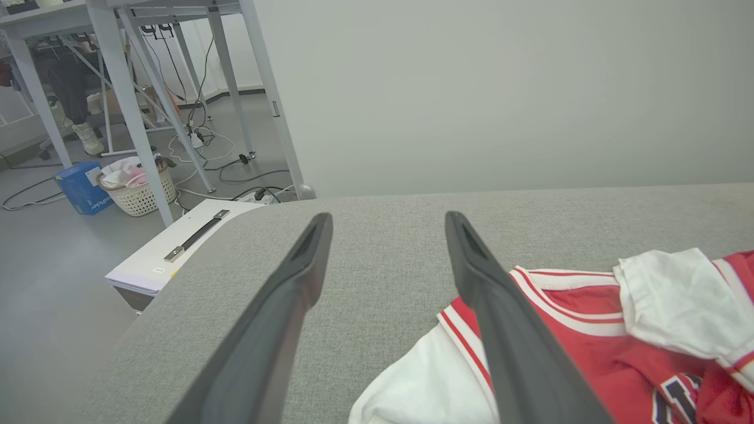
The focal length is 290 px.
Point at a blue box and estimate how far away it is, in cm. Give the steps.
Pixel: (90, 199)
Endpoints: (73, 165), (97, 212)
Size in the image = √((97 − 73)² + (212 − 165)²) = 53 px
True size ≈ 21.1 cm
Distance from the camera = focal length × true size / size in the image = 290 × 21.1 / 53 = 115.5 cm
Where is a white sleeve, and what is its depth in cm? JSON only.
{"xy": [425, 392], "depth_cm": 19.1}
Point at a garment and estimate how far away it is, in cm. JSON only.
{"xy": [655, 384], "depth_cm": 16.0}
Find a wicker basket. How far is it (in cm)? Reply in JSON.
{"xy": [132, 198], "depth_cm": 109.8}
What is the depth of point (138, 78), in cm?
204.8
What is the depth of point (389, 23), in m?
0.488
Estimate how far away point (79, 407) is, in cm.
22.4
